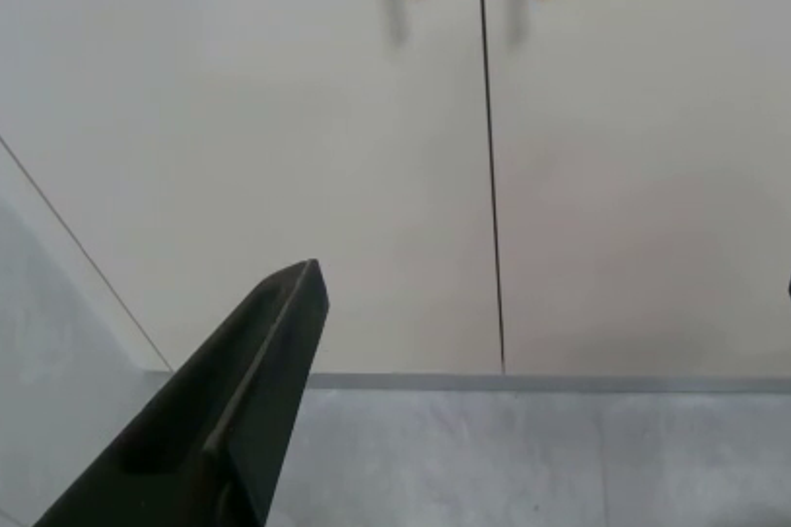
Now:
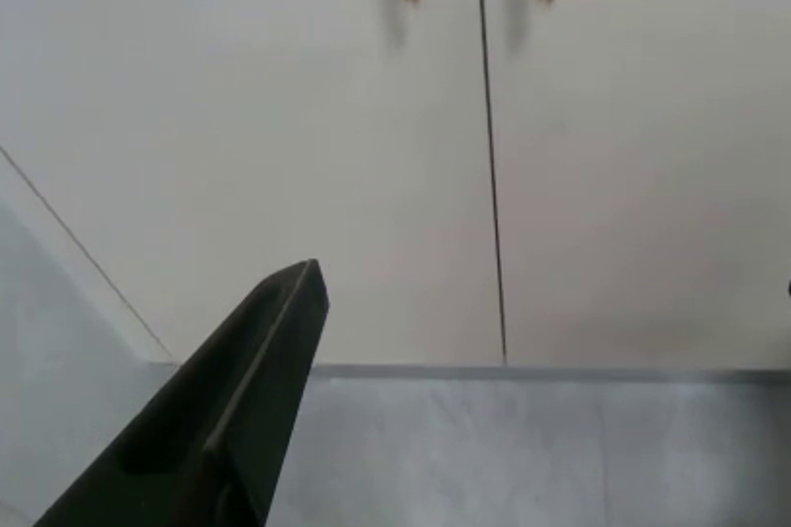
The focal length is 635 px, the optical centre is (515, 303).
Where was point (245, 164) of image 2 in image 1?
[248, 165]
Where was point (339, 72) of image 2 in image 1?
[341, 72]
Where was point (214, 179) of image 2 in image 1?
[217, 181]
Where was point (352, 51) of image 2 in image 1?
[355, 51]
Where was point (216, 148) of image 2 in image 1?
[219, 149]
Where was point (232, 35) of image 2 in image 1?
[237, 35]
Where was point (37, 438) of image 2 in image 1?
[32, 442]
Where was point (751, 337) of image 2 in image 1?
[750, 344]
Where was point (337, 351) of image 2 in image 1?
[336, 361]
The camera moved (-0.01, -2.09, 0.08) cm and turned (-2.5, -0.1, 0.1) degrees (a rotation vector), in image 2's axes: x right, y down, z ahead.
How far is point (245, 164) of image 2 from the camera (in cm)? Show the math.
Match in image 1: (248, 165)
Lens distortion: small
Without the rotation = (248, 165) rotated by (2.5, 0.1, -0.1) degrees = (246, 136)
Shift in y = 136 - 164 = -28 px
Pixels from centre = 136 - 303 = -167 px
Depth = (focal length · move down - pixels from centre · move ahead) / shift = (635 · (-2.09) - (-167) · 0.08) / (-28) = (-1327.15 - (-13.36)) / (-28) = -1313.79 / (-28) = 46.9 cm
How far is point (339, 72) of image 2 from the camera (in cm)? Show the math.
Match in image 1: (341, 72)
Lens distortion: small
Without the rotation = (341, 72) rotated by (2.5, 0.1, -0.1) degrees = (339, 41)
Shift in y = 41 - 72 = -31 px
Pixels from centre = 41 - 303 = -262 px
Depth = (focal length · move down - pixels from centre · move ahead) / shift = (635 · (-2.09) - (-262) · 0.08) / (-31) = (-1327.15 - (-20.96)) / (-31) = -1306.19 / (-31) = 42.1 cm
